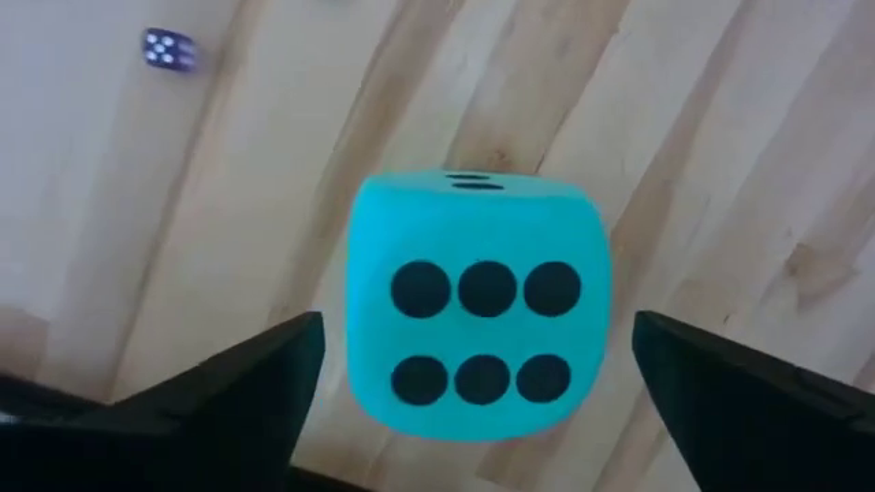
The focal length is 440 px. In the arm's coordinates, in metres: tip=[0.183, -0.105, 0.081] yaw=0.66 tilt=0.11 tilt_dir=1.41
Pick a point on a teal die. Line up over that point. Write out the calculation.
Teal die: at (475, 308)
Spot straight below the gripper: (472, 299)
Gap right in the picture ≈ 0.001 m
Gap up in the picture ≈ -0.002 m
Picture right, in the arm's axes = (cos(yaw), sin(yaw)) = (cos(0.66), sin(0.66)) = (0.790, 0.613)
Picture up, in the arm's axes = (-sin(yaw), cos(yaw)) = (-0.613, 0.790)
Move = gap right · picture right + gap up · picture up = 0.001 · (0.790, 0.613) + (-0.002) · (-0.613, 0.790) = (0.002, -0.001) m
Goal = tip + move = (0.183, -0.105) + (0.002, -0.001) = (0.185, -0.106) m
Length of the move = √(0.002² + (-0.001)²) = 0.002 m
Already lined up (within 0.02 m)? 0.002 < 0.02, so yes
